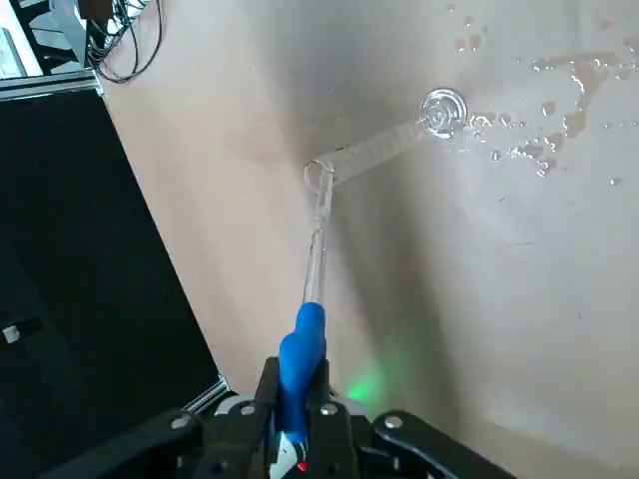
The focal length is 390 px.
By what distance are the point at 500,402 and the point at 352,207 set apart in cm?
37.8

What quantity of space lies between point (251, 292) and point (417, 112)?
0.684 m

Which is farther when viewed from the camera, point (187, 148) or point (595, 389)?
point (187, 148)

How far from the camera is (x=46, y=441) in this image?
3.698ft

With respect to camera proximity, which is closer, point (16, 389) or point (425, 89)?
point (425, 89)

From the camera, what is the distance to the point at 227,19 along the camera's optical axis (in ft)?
2.215

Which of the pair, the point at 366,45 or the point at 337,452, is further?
the point at 366,45

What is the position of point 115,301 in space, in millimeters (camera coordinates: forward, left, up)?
(1248, 667, -197)

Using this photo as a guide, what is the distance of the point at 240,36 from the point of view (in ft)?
2.197

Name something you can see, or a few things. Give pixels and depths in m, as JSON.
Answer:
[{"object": "pipette", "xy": [304, 344], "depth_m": 0.144}]

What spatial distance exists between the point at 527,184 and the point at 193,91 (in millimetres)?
705

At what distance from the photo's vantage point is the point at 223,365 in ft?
4.651

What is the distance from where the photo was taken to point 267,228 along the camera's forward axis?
0.846 metres

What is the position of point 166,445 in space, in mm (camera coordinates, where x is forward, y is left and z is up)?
(94, 38, -50)

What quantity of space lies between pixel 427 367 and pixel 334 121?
44.1 centimetres

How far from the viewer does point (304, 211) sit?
0.734 metres

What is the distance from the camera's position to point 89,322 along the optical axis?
1.197m

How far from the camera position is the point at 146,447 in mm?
92
